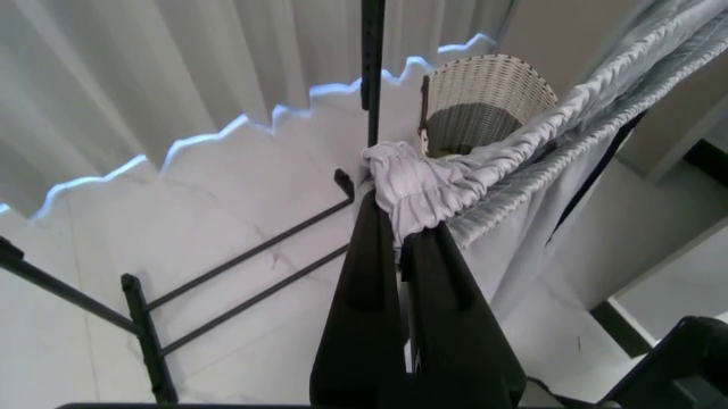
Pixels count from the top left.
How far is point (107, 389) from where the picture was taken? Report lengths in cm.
90.7 cm.
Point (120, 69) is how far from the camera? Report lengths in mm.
1067 mm.
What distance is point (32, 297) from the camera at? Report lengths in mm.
1039 mm.
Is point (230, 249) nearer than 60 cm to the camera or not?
No.
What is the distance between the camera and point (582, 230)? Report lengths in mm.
1168 mm.
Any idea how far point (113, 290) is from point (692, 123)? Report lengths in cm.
180.0 cm.
